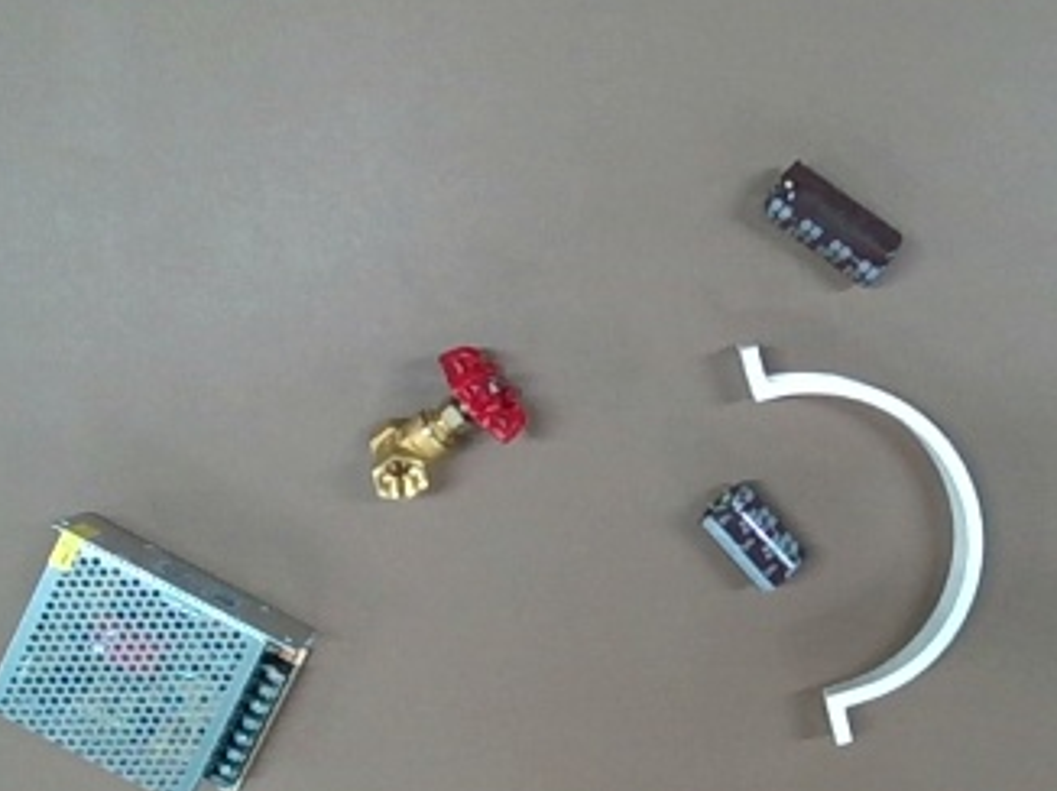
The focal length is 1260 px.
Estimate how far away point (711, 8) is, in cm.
58.3
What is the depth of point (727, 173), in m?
0.594
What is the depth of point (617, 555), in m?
0.623
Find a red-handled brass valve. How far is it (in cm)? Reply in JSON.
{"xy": [484, 403], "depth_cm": 56.7}
